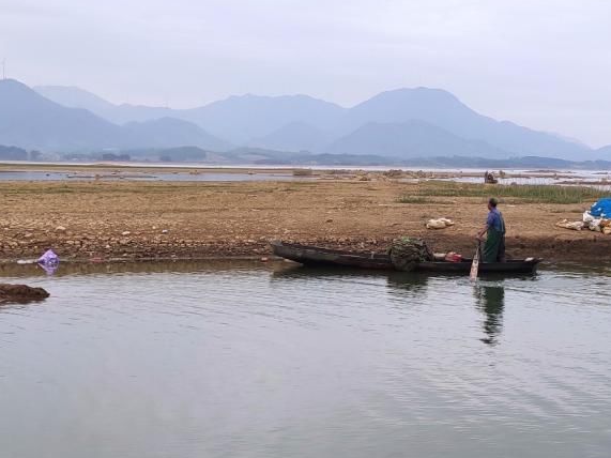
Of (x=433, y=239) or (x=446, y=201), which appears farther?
(x=446, y=201)

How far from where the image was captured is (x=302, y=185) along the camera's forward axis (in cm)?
6661

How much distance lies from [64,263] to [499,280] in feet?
55.7

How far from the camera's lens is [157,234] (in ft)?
115

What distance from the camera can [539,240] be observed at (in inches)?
1323

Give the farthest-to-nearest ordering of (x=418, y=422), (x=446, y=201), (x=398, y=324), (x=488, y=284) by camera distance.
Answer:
(x=446, y=201), (x=488, y=284), (x=398, y=324), (x=418, y=422)

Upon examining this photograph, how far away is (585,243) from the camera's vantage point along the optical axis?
32933 millimetres

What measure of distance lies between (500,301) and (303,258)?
8.47m

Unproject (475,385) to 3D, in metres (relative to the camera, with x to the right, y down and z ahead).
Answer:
(3.42, 3.17, 15.04)

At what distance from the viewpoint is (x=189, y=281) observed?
27962 millimetres

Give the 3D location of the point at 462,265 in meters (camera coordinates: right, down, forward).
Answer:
(5.84, 1.36, 27.92)

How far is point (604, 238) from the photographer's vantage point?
33.2m

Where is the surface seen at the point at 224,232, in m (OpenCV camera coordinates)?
(-3.52, 0.19, 36.04)

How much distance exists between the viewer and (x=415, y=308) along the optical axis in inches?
901

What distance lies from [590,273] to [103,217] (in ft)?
76.1

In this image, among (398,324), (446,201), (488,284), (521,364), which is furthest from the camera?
(446,201)

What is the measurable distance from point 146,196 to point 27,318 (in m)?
28.3

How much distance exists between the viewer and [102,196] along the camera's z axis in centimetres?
5059

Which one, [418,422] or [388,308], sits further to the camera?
[388,308]

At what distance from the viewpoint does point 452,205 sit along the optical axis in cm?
4473

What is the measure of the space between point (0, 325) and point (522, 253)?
20.7 meters

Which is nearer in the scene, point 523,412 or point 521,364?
point 523,412

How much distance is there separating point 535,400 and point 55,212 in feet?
105
